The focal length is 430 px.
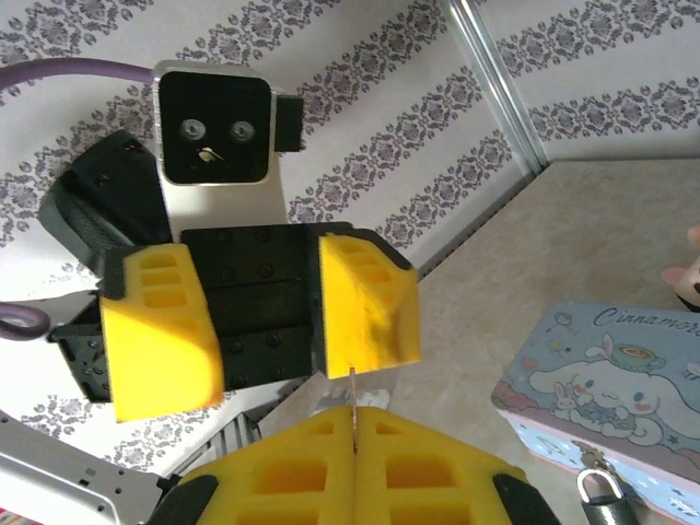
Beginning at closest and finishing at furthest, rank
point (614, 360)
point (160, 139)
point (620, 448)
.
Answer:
point (160, 139)
point (620, 448)
point (614, 360)

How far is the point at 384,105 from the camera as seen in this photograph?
2.423 ft

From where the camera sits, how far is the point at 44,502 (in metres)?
0.356

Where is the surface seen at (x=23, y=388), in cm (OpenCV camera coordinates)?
(-49.4, 19.0, 63.6)

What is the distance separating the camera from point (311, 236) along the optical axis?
18.2 centimetres

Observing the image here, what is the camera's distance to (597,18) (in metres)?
0.572

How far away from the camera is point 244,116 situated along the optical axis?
168mm

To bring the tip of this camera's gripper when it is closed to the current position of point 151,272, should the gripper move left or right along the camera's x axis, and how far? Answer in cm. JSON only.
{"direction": "left", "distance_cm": 6.3}

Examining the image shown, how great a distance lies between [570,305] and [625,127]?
16.13 inches

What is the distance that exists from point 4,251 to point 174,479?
418 mm

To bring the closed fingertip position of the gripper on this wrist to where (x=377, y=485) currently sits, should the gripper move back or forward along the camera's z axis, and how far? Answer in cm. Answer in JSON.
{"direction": "back", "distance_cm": 3.2}

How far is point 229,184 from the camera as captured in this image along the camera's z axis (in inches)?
7.03

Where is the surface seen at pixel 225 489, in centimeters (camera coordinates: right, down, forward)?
(-1.8, 3.2, 6.0)

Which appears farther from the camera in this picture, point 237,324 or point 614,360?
point 614,360

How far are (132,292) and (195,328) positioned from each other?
2.7cm

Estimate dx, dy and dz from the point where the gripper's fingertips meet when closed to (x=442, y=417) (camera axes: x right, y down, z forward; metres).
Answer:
(0.101, 0.140, 0.389)

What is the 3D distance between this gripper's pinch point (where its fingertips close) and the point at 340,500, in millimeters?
36

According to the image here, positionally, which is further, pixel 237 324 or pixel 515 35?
pixel 515 35

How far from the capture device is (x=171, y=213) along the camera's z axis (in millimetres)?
176

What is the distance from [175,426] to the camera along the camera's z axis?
722mm

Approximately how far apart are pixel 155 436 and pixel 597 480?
666 mm

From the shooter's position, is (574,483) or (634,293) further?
(634,293)

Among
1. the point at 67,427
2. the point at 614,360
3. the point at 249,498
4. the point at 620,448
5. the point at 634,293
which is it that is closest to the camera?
the point at 249,498

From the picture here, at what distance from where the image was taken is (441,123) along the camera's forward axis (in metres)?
0.780

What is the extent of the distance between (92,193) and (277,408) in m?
0.553

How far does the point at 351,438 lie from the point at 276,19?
2.352 ft

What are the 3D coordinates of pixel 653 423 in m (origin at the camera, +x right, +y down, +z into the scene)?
(0.197, 0.106, 0.277)
